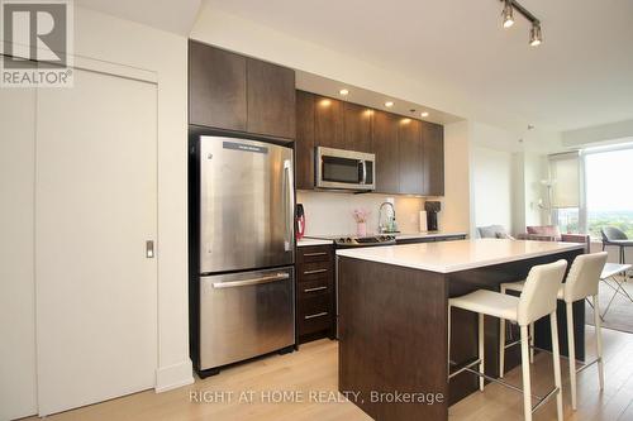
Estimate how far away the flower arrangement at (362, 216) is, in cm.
404.7
